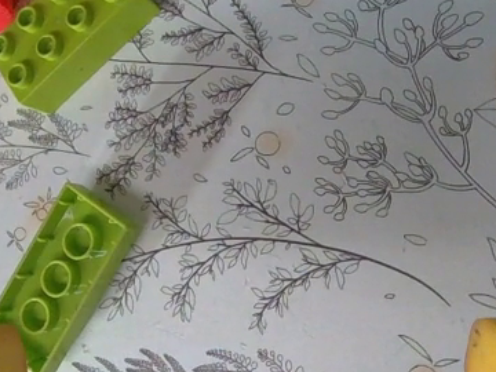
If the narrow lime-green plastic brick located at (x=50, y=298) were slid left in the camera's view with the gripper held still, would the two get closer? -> no
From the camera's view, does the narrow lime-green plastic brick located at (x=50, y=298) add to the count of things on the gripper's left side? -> yes
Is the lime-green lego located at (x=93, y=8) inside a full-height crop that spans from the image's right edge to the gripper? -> no
